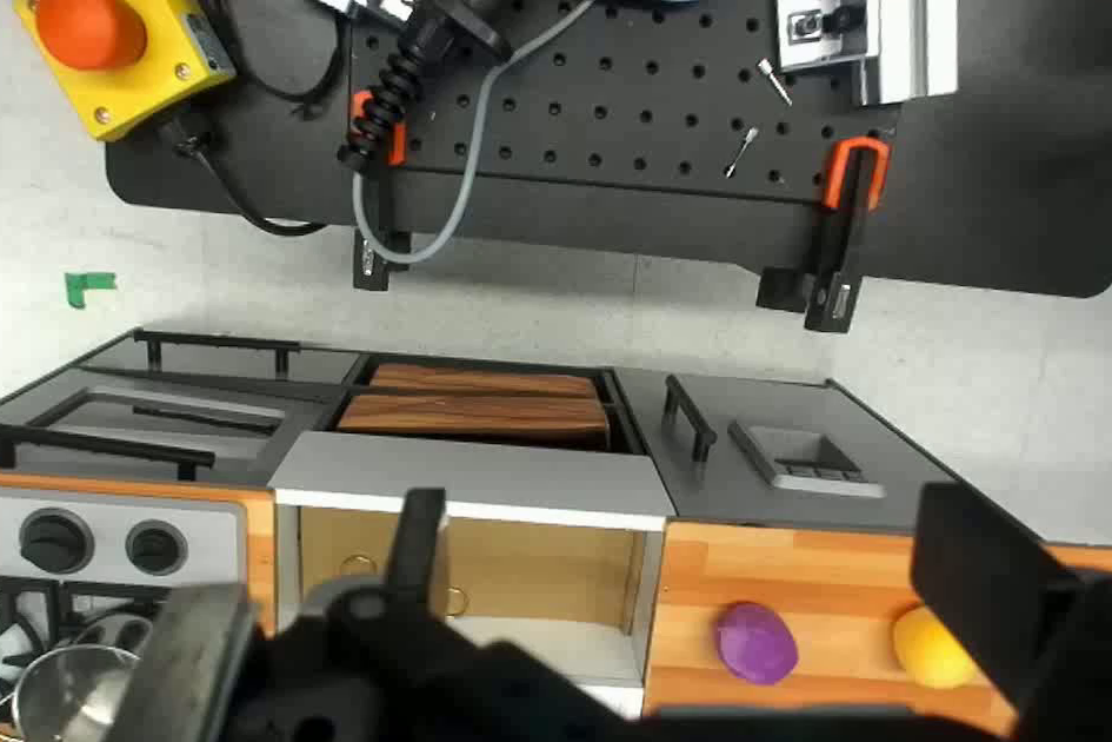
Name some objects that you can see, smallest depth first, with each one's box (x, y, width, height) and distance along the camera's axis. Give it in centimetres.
1. yellow emergency stop box: [14, 0, 221, 141], 43.7 cm
2. orange and black clamp: [351, 90, 60, 202], 48.0 cm
3. orange and black clamp: [804, 137, 86, 196], 48.7 cm
4. green tape piece: [65, 272, 51, 38], 122.7 cm

